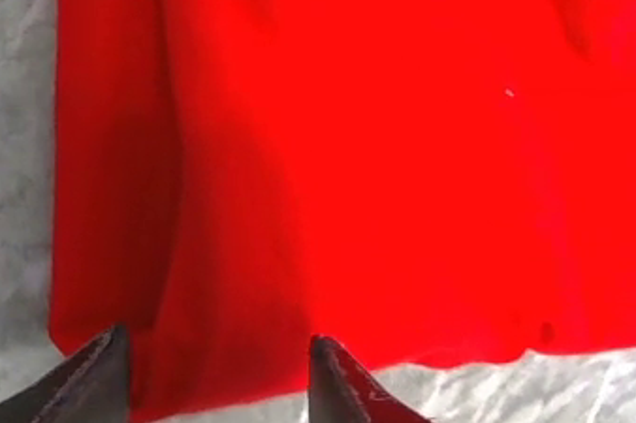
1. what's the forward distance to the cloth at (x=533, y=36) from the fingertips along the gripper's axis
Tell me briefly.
Close to 4.1 inches.
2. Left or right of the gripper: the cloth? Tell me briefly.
Looks like right.
